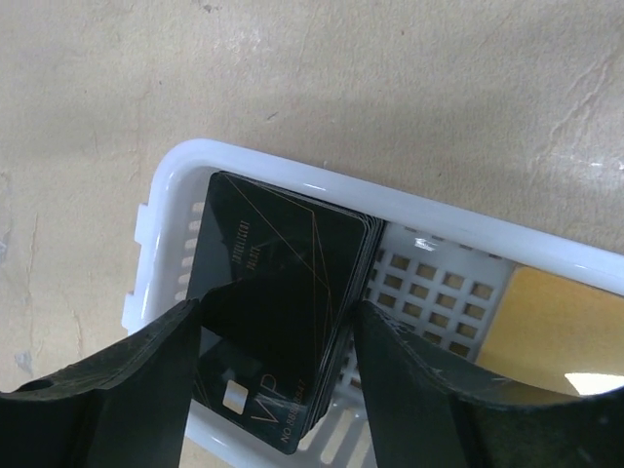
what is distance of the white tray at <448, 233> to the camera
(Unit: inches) Close to 4.4 inches.
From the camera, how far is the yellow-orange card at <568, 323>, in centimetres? The depth is 11.1 centimetres.
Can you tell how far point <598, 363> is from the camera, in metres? Close to 0.110 metres.
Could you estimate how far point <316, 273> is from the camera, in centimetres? Its depth is about 13.3 centimetres.
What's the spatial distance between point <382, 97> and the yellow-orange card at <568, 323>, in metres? Around 0.091 metres.
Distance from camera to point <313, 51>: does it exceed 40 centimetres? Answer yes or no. No
